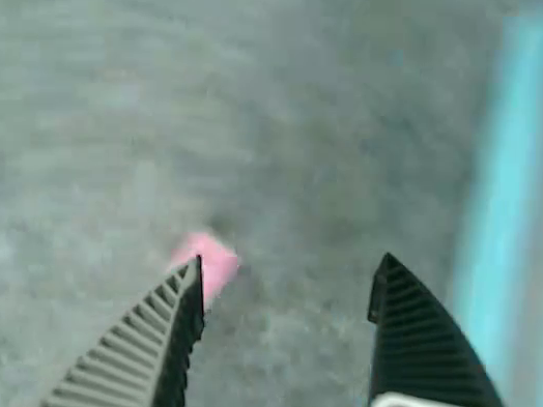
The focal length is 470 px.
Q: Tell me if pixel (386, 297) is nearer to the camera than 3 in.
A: No
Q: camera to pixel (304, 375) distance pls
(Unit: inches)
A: 7.4 in
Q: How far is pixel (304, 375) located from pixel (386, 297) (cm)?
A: 8.8 cm
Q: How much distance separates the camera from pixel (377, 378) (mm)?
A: 90 mm
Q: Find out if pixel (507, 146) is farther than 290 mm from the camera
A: No
